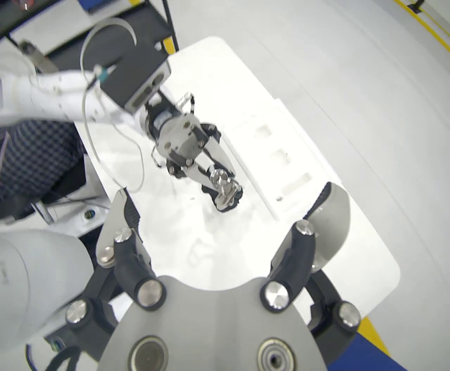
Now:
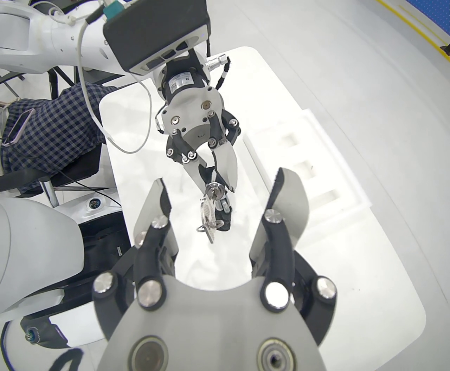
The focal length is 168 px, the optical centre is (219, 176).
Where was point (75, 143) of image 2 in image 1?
[57, 160]
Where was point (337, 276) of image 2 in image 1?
hidden
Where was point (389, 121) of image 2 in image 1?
[362, 90]
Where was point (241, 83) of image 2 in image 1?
[212, 78]
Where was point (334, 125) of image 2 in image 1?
[309, 101]
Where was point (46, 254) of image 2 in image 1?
[60, 274]
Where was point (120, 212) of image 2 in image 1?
hidden
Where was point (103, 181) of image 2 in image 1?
[92, 189]
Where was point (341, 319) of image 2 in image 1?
hidden
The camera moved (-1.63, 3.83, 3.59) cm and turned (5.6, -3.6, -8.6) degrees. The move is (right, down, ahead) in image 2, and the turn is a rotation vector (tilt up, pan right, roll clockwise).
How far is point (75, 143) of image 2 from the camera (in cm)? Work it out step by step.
Same point in image 1: (57, 160)
Lens distortion: too large to triangulate
Estimated depth: about 57.9 cm
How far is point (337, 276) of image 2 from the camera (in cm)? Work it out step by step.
Same point in image 1: hidden, so can't triangulate
Estimated depth: about 37.7 cm
